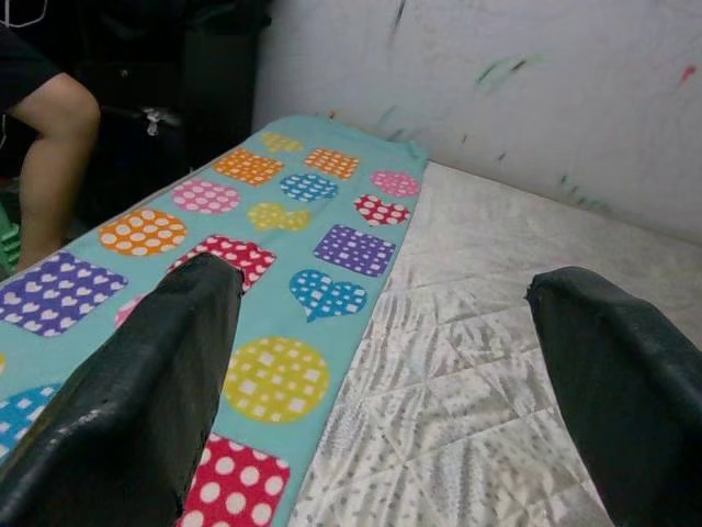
From the viewpoint of this photo, the point at 26,58 is 0.85 meters away.
Of the point at 495,21 and the point at 68,284, the more distant from the viewpoint is the point at 495,21.
The depth of the point at 296,183 exceeds that of the point at 336,323 by 0.32 meters.
The estimated depth of the point at 516,88 from the camera is 1.17 meters.
The scene depth at the point at 574,357 is 0.09 meters.
The point at 574,357 and the point at 296,183 sit about 0.92 meters from each other.
